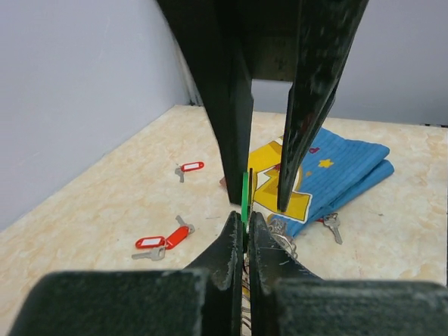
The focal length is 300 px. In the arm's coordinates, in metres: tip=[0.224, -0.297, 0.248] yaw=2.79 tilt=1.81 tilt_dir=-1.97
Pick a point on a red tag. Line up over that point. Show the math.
Red tag: pixel (147, 242)
Spot straight below the gripper: (247, 220)
Gap right in the image ≈ -0.202 m
Gap up in the image ≈ 0.207 m, ignoring height (the point only appears below the landing spot because of the viewpoint)
Image right, in the arm's axes = (cos(yaw), sin(yaw)) = (cos(2.79), sin(2.79)) = (-0.939, 0.344)
Image up, in the arm's axes = (-sin(yaw), cos(yaw)) = (-0.344, -0.939)
Move = gap right · image right + gap up · image up = -0.202 · (-0.939, 0.344) + 0.207 · (-0.344, -0.939) = (0.118, -0.264) m
Goal = tip + move = (0.224, -0.297) + (0.118, -0.264) = (0.342, -0.561) m
Length of the move = √(0.118² + (-0.264)²) = 0.289 m
Lined up already (within 0.02 m)? 0.289 ≥ 0.02, so no
